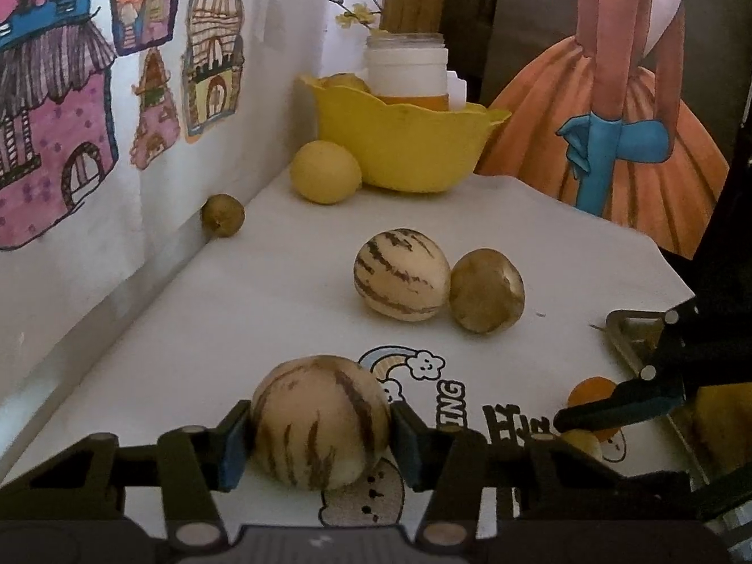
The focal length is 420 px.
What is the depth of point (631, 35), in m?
0.482
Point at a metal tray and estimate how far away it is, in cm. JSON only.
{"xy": [627, 327], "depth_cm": 24.7}
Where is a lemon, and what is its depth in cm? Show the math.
Location: (324, 170)
Edge pixels: (289, 172), (361, 172)
Span in the image = 361 - 289 = 72 px
Real span ≈ 6.3 cm
Distance from the camera = focal length * real span / span in the image = 420 * 6.3 / 72 = 36.8 cm
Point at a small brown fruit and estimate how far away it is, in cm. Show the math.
Location: (222, 215)
Edge pixels: (220, 193), (225, 238)
Span in the image = sqrt((225 - 220)^2 + (238 - 193)^2) = 45 px
Real span ≈ 3.1 cm
Distance from the camera = focal length * real span / span in the image = 420 * 3.1 / 45 = 28.9 cm
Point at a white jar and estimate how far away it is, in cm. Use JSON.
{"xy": [406, 66], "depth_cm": 34.0}
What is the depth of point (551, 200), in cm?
48.8
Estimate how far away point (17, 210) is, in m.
0.113
